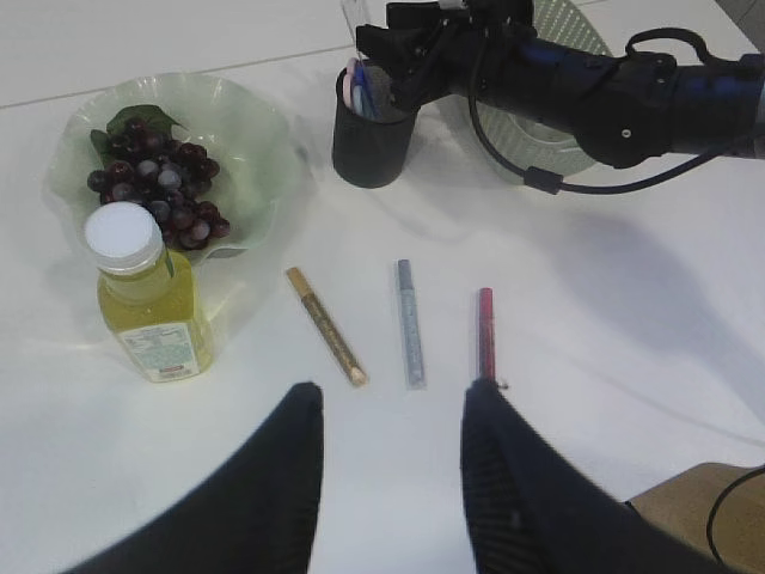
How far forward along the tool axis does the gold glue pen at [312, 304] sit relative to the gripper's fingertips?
About 396 millimetres.
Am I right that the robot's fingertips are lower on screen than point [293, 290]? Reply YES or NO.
YES.
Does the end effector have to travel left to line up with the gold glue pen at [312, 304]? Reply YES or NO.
YES.
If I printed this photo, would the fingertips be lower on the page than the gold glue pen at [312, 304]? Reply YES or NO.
YES.
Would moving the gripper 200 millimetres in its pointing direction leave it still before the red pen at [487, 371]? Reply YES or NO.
YES.
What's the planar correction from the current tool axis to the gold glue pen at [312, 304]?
Left 70 millimetres and down 155 millimetres.
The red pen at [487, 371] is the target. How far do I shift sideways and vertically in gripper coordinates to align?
Right 91 millimetres and down 208 millimetres.
